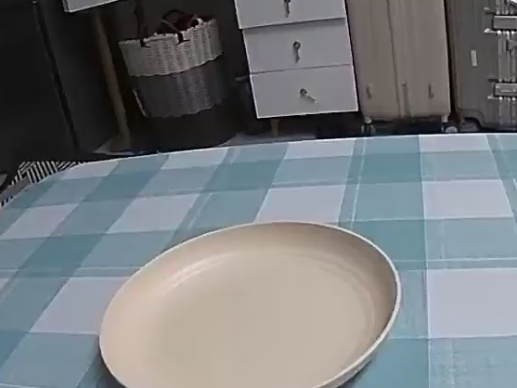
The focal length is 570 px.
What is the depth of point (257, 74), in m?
2.090
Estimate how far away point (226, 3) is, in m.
2.118
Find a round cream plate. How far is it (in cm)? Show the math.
Pixel: (249, 321)
Endpoints: (99, 348), (399, 293)
Span in the image = √((399 - 99)² + (348 - 293)²) = 305 px
True span ≈ 20.3 cm
Depth = focal length · true span / span in the image = 570 · 20.3 / 305 = 37.9 cm
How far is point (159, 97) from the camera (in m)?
2.178
